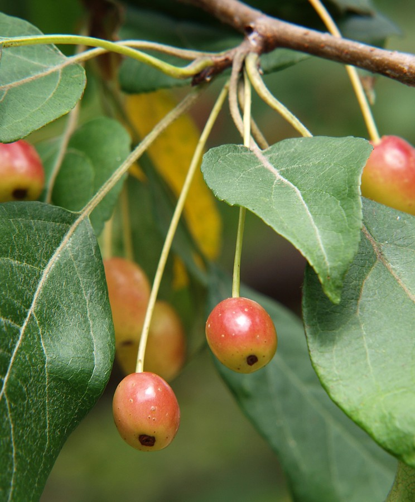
which farther the long thin stem at (173,224) or the ripening fruit at (127,296): the ripening fruit
the red and yellow fruit at (145,411) depth: 115 mm
lens-to-spot at pixel (70,167) distance: 154 mm
distance camera to the green leaf at (300,196): 114 mm
the spot at pixel (368,231)/the spot at pixel (163,336) farther from lens: the spot at pixel (163,336)
the spot at pixel (374,169) camera depth: 137 mm
